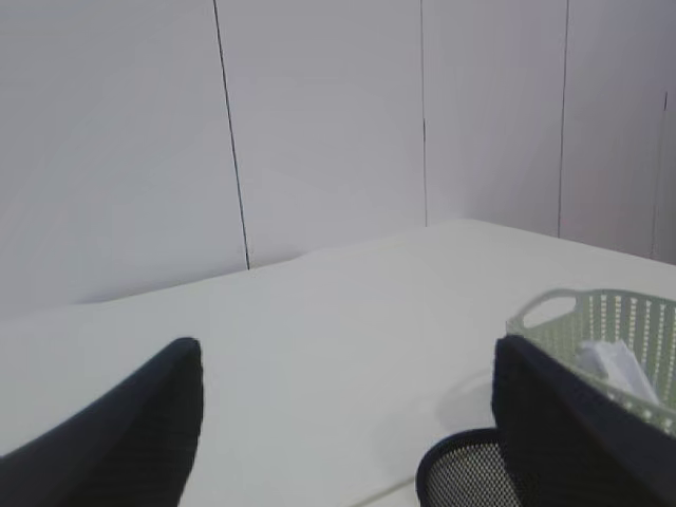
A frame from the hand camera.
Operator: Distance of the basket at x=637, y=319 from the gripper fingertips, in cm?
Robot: 43 cm
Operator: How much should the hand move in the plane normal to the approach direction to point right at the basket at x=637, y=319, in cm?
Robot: right by 26 cm; down by 16 cm
